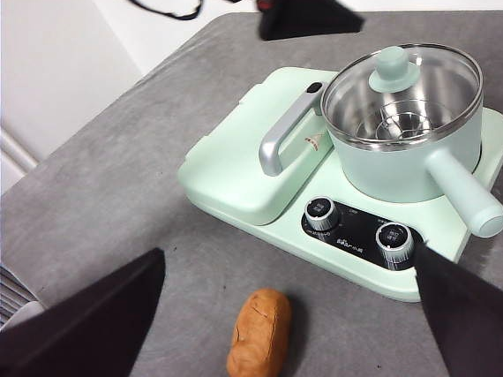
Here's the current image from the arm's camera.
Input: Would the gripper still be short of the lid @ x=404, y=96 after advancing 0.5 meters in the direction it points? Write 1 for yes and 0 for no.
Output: 0
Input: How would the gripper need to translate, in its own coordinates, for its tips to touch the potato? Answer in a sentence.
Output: Travel 0.028 meters to the left, 0.214 meters down and 0.185 meters forward.
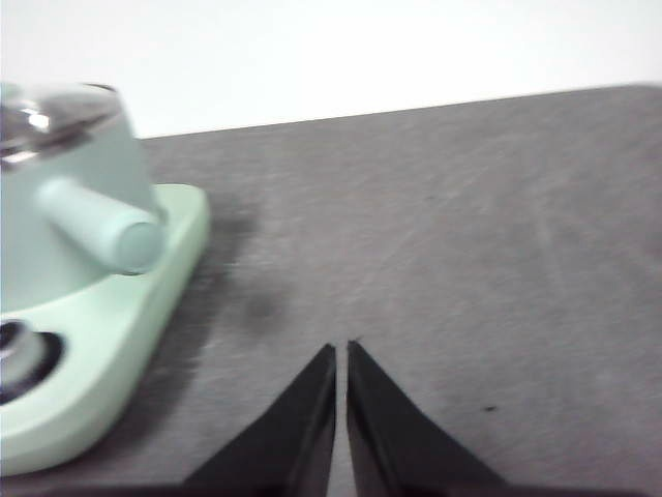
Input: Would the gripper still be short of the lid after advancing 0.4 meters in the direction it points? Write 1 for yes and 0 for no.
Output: 0
